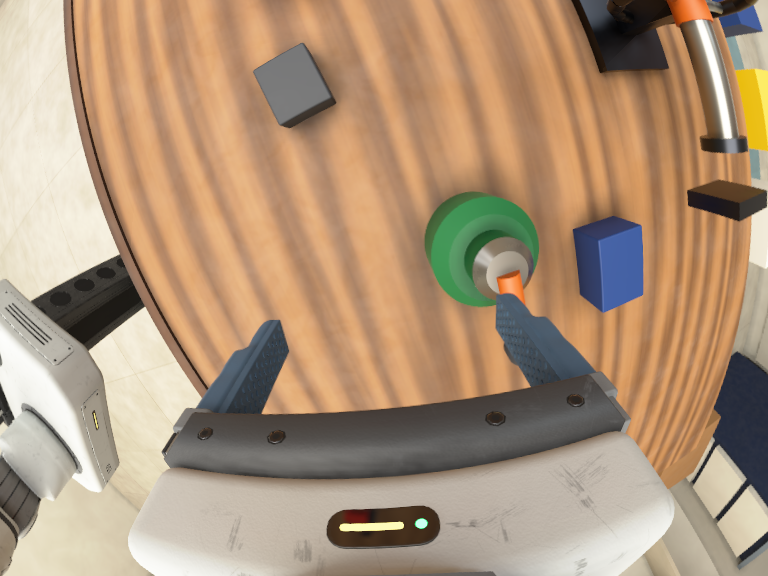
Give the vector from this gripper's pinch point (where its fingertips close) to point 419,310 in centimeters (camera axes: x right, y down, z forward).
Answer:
(3.4, 0.4, 16.8)

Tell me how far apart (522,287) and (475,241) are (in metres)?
0.049

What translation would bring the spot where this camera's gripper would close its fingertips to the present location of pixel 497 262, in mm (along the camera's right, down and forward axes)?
(75, -36, 48)

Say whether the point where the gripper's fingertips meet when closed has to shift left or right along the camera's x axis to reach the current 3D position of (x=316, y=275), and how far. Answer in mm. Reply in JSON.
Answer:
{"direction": "left", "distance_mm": 70}

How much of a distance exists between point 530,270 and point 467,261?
0.048m

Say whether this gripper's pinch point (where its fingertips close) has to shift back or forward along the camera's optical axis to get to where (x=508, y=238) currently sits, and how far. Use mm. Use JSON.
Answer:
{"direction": "forward", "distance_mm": 49}

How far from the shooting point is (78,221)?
1.103 m

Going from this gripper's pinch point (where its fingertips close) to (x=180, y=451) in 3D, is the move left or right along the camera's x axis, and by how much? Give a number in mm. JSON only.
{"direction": "left", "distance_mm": 53}

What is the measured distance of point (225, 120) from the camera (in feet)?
0.845

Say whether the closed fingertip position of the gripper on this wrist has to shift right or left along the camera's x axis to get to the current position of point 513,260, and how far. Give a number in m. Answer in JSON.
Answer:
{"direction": "right", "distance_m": 0.087}

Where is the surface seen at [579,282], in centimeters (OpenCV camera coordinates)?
(21.7, -0.6, 31.5)

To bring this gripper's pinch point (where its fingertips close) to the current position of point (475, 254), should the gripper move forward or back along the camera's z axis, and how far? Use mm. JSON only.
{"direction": "forward", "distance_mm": 58}

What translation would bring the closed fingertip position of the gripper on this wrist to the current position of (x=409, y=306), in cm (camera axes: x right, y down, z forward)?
(2.3, 0.0, 16.6)

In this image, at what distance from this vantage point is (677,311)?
33.5cm

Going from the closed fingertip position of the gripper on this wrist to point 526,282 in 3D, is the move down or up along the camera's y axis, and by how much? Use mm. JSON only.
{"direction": "up", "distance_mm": 23}

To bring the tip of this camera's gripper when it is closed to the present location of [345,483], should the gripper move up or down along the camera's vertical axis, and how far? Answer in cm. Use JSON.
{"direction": "down", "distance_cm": 1.9}

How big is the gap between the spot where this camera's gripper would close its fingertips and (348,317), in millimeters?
176

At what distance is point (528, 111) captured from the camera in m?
0.255

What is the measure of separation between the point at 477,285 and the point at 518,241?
0.043 meters

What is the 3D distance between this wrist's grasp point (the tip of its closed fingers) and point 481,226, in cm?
12.2
